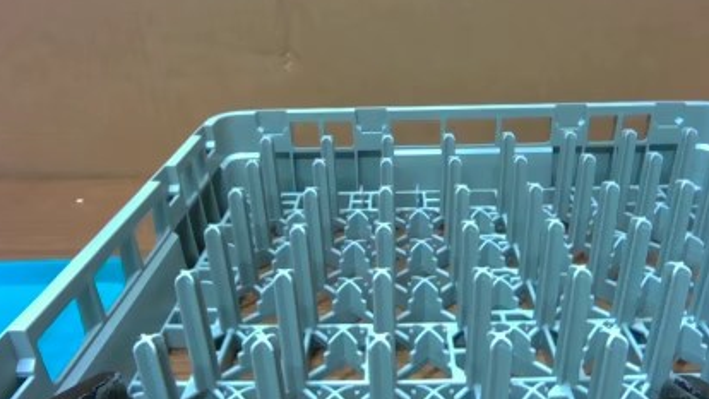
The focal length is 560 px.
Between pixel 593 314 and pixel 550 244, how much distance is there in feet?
0.25

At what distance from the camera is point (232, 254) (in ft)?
1.36

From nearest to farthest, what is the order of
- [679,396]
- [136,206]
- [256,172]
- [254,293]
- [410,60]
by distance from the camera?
[679,396] < [136,206] < [254,293] < [256,172] < [410,60]

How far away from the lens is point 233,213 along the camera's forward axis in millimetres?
406

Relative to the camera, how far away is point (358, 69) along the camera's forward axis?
1.921 ft

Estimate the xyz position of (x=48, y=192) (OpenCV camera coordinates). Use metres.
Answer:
(-0.342, -0.008, 0.648)

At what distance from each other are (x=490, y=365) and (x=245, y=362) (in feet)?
0.55

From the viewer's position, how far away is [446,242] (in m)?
0.47

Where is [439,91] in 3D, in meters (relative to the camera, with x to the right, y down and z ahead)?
(0.091, -0.115, 0.586)

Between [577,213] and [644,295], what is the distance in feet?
0.35

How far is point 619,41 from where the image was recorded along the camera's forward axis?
544 mm

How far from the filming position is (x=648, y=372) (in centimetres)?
30.4

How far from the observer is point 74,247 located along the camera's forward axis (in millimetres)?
529

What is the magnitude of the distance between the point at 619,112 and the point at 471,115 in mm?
136

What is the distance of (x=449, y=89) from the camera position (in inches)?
23.03

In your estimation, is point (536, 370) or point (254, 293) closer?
point (536, 370)

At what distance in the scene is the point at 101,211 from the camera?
0.59 m

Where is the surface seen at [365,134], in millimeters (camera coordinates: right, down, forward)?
(12, -62, 531)

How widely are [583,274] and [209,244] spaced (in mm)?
219

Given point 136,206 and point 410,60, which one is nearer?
point 136,206

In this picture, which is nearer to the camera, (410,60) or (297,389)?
(297,389)

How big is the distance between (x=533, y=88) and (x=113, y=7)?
0.44m

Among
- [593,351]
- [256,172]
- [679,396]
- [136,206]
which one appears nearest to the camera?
[679,396]
